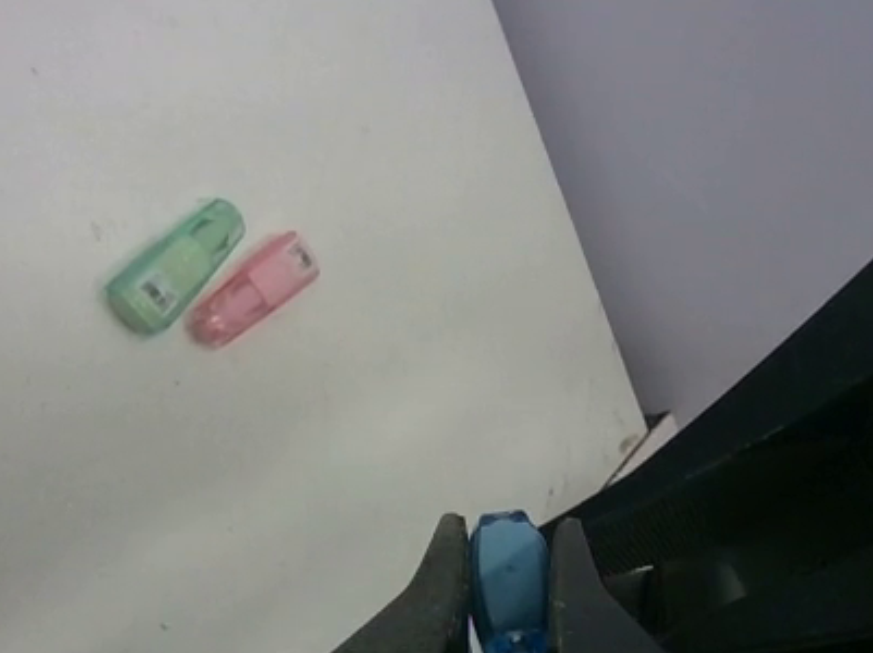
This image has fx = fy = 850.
the pink capsule seen at (x=253, y=288) how wide
Give it in centimeters.
It measures about 2.5 centimeters.
Of the two, the blue capsule seen at (x=508, y=599) and the green capsule seen at (x=173, y=266), which is closest to the camera?
That's the blue capsule.
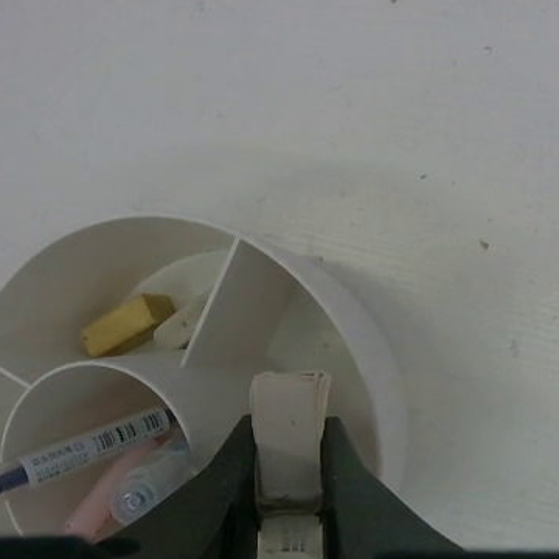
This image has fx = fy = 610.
the tan eraser seen at (x=124, y=325) how wide
Give it in centimeters.
It measures about 1.7 centimeters.
Of the two, the pale eraser seen at (x=289, y=404) and the pen, which is closest to the camera?
That's the pale eraser.
